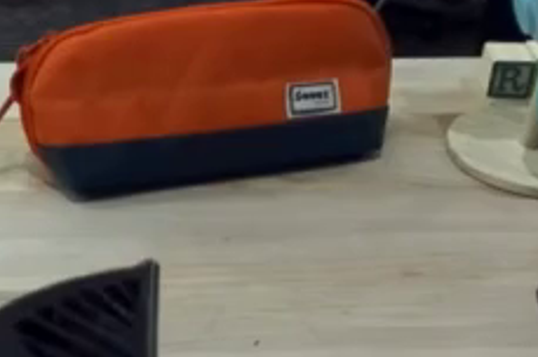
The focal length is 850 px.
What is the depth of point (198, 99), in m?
0.509
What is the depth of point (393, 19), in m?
2.723
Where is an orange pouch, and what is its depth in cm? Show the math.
Position in the image: (224, 90)
Endpoints: (181, 8), (204, 180)
Size in pixels = √((204 − 181)² + (180 − 8)²) = 174 px
Real size ≈ 10.4 cm
Depth = focal length × real size ÷ size in pixels = 850 × 10.4 ÷ 174 = 50.8 cm
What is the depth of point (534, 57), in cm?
60.1
